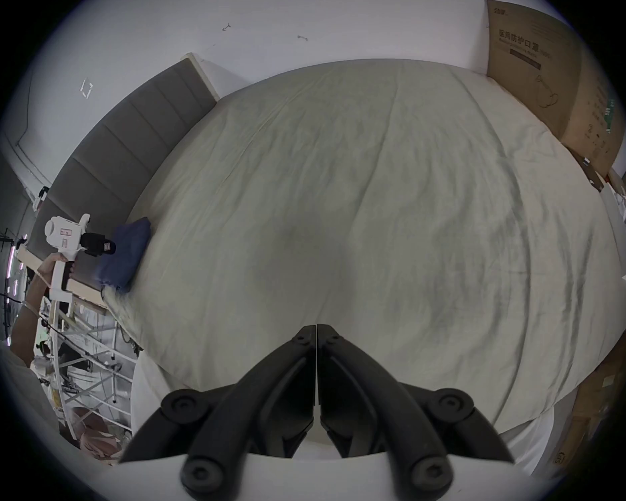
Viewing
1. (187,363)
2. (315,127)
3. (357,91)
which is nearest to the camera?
(187,363)

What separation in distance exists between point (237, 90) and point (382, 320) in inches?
49.40

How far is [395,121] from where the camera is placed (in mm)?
272

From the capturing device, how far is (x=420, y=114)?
26.9cm

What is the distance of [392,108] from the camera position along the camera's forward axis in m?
0.295

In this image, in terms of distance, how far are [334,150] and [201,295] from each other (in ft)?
0.944

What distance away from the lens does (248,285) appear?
0.699 ft

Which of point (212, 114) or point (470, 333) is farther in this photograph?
point (212, 114)

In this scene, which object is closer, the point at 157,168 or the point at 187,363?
the point at 187,363

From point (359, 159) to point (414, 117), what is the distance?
0.567ft

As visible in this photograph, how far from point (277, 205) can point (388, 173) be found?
0.513 feet

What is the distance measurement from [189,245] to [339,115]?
37.0cm

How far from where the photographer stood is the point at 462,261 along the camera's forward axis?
0.157 metres

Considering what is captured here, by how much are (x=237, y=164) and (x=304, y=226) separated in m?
0.223

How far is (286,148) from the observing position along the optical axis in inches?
12.10

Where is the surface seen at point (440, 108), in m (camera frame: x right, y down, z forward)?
(0.273, -0.304, 0.269)

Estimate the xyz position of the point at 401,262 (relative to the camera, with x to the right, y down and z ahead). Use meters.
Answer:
(0.089, 0.012, 0.178)

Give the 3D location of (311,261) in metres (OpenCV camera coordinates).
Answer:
(-0.002, 0.012, 0.204)

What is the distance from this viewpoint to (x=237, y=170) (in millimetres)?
320

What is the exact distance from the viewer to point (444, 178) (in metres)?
0.201

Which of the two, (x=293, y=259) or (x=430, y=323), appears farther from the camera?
(x=293, y=259)

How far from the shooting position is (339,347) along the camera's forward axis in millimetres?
75

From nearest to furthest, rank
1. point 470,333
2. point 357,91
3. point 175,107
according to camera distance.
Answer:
point 470,333, point 357,91, point 175,107
